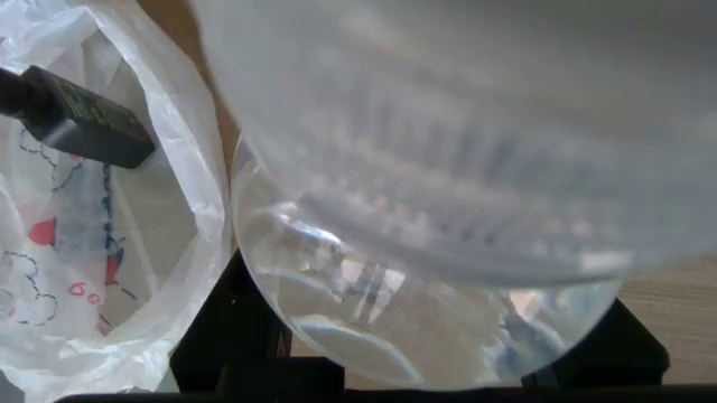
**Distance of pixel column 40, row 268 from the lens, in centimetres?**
It's roughly 34.3 cm from the lens.

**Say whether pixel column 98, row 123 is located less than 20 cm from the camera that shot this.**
no

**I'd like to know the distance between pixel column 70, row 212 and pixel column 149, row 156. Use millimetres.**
Estimated: 93 mm.

